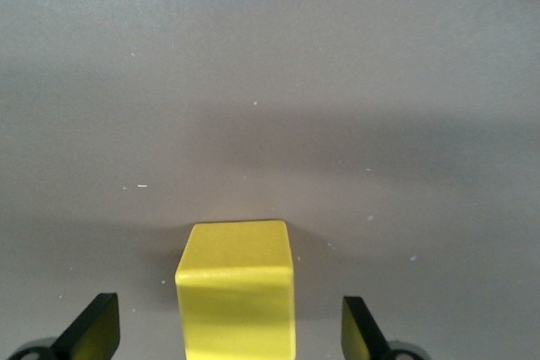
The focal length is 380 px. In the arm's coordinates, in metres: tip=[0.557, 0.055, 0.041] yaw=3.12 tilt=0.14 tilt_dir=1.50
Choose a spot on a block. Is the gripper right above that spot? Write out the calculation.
Block: pixel (238, 308)
Where the gripper would land: (234, 305)
Gap right in the picture ≈ 0.002 m
Gap up in the picture ≈ 0.001 m
Picture right, in the arm's axes = (cos(yaw), sin(yaw)) = (cos(3.12), sin(3.12)) = (-1.000, 0.022)
Picture up, in the arm's axes = (-sin(yaw), cos(yaw)) = (-0.022, -1.000)
Move = gap right · picture right + gap up · picture up = 0.002 · (-1.000, 0.022) + 0.001 · (-0.022, -1.000) = (-0.002, -0.001) m
New position = tip + move = (0.557, 0.055) + (-0.002, -0.001) = (0.555, 0.054) m
Length of the move = √((-0.002)² + (-0.001)²) = 0.002 m
Lined up (within 0.02 m)? 0.002 < 0.02, so yes
